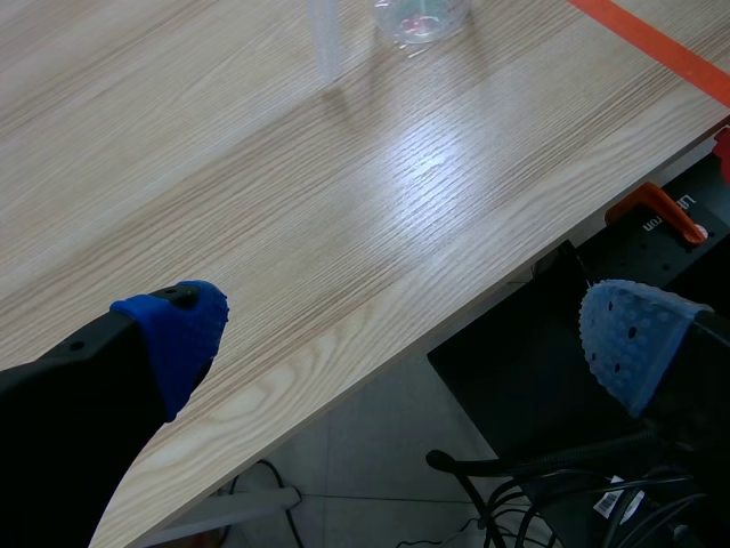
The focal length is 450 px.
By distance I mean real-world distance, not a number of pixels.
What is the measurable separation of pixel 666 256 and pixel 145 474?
0.501m

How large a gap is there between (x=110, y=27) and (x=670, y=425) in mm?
522

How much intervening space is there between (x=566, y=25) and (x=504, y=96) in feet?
0.245

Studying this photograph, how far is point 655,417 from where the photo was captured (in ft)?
0.284

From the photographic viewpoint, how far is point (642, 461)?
38.6cm

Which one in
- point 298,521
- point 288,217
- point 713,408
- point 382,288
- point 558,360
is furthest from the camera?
point 298,521

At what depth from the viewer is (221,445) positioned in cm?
25.5

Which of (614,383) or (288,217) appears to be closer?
(614,383)

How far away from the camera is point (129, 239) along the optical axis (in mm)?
323

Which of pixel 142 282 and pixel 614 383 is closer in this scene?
pixel 614 383

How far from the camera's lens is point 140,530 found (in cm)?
24.6

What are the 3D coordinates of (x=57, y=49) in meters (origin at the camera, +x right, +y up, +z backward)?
(-0.295, 0.221, -0.421)

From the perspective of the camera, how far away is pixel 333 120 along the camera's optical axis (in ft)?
1.069

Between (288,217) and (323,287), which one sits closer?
(323,287)

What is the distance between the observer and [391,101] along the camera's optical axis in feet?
1.057

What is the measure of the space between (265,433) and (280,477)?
77.1 centimetres

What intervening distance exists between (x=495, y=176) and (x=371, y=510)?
2.622 feet

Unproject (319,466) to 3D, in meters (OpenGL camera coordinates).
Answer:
(-0.101, -0.383, -0.933)

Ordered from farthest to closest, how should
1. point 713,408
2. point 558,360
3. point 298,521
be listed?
point 298,521, point 558,360, point 713,408

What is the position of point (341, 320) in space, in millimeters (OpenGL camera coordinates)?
(-16, -22, -270)

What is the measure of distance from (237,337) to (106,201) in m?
0.165

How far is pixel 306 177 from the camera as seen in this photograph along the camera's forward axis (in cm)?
31.2

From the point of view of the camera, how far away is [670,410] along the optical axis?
3.28 inches
